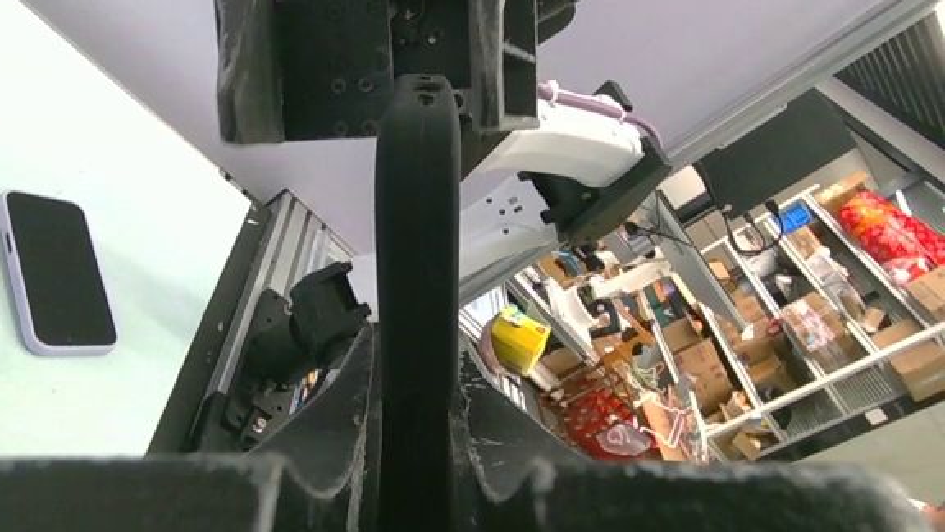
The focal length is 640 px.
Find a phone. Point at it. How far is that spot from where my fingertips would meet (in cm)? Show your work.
Where the fingertips would meet: at (417, 330), depth ≈ 14.9 cm
Phone: at (64, 314), depth ≈ 51.6 cm
Forward = object depth - fingertip depth = 51.6 - 14.9 = 36.7 cm
Right of the fingertips ≈ -29.1 cm
Down from the fingertips ≈ 3.1 cm
Distance = √(forward² + right² + down²) = √(36.7² + (-29.1)² + 3.1²) = 46.9 cm
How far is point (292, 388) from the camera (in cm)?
67.2
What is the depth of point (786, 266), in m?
4.447
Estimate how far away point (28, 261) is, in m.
0.515
